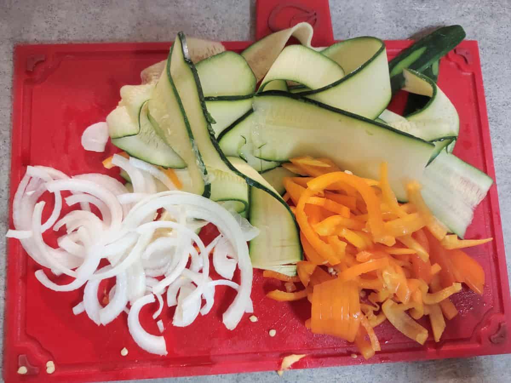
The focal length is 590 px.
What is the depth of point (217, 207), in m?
0.392
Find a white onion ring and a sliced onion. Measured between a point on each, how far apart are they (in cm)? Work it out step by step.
White onion ring: at (140, 332), depth ≈ 40.0 cm
Sliced onion: at (224, 227), depth ≈ 39.7 cm
Difference across the image ≈ 9.2 cm
Depth difference = 40.0 - 39.7 = 0.3 cm
Total distance = sqrt(difference across the image^2 + depth difference^2) = sqrt(9.2^2 + 0.3^2) = 9.2 cm
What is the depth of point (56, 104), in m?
0.422
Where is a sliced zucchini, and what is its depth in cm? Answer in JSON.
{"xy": [332, 138], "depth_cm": 38.8}
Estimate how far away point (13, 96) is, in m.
0.428
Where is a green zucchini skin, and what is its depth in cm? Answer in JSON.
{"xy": [424, 53], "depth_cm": 43.6}
